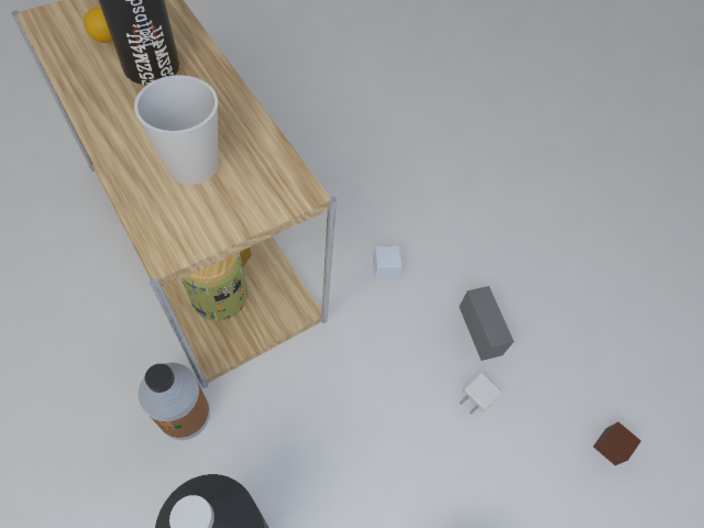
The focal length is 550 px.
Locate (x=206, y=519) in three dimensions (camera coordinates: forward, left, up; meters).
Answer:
(0.408, 0.108, -0.189)

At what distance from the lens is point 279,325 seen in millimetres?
812

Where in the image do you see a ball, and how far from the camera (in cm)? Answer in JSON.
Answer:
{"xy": [97, 25], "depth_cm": 64.8}

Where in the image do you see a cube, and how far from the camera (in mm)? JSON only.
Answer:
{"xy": [387, 262], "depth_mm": 854}

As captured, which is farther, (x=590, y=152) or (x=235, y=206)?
(x=590, y=152)

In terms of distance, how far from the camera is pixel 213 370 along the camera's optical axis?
0.770 meters

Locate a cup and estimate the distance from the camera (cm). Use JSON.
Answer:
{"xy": [176, 113], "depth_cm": 56.4}

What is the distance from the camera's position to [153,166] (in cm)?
58.6

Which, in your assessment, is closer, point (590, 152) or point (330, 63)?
point (590, 152)

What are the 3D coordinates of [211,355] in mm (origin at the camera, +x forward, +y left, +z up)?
(780, 198, -130)

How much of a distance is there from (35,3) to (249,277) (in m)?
0.828

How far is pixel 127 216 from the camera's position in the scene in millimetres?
552

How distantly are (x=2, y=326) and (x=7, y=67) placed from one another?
0.562 meters

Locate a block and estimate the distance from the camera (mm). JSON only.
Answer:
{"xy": [485, 323], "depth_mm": 795}

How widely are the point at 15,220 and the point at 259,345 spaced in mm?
460

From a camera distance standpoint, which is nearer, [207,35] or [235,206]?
[235,206]

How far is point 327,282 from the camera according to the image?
0.725m

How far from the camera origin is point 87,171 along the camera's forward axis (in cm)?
95.0

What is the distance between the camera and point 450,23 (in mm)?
1231

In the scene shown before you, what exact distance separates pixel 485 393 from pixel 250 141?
1.535 ft

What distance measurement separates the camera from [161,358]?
79.0 centimetres
